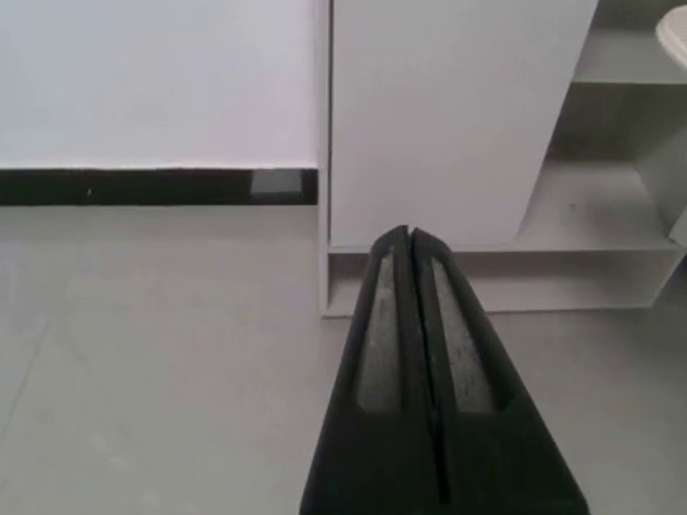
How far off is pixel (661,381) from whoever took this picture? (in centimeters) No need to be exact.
Pixel (661,381) sits about 61 centimeters away.
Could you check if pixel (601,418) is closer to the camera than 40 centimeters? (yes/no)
No.
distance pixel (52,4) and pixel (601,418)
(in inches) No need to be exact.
About 30 inches, straight-line.
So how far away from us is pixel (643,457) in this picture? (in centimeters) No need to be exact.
54 centimeters, roughly.
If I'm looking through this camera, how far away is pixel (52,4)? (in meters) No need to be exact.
Pixel (52,4) sits about 0.60 meters away.
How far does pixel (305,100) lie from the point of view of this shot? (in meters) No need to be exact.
I'd estimate 0.70 meters.
